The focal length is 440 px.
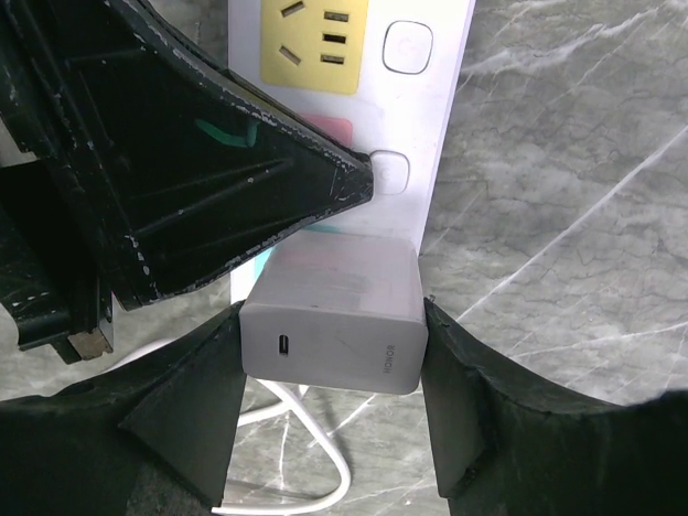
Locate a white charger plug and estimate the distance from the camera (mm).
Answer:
(335,314), 124 mm

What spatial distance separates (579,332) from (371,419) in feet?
0.421

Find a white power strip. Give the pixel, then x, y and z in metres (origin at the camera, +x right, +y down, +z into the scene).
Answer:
(436, 84), at (0.030, -0.057, 0.142)

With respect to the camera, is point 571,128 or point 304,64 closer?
point 304,64

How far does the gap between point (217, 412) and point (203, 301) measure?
128 mm

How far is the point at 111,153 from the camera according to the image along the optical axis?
9.6 centimetres

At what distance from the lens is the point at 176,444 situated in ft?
0.294

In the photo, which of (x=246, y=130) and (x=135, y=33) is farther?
(x=246, y=130)

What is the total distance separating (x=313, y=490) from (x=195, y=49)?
0.951 feet

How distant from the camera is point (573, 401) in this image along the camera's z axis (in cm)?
6.6

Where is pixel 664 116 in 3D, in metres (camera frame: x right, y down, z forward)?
(0.126, -0.056, 0.167)

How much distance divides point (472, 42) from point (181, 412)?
0.518ft

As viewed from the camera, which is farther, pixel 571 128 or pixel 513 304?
pixel 513 304

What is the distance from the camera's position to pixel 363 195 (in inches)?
5.90

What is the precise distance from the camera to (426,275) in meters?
0.212

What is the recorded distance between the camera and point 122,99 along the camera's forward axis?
0.093 metres

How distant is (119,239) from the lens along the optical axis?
10.2cm

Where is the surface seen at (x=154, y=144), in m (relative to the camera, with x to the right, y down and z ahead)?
(-0.045, -0.027, 0.103)

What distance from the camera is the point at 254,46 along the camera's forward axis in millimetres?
143
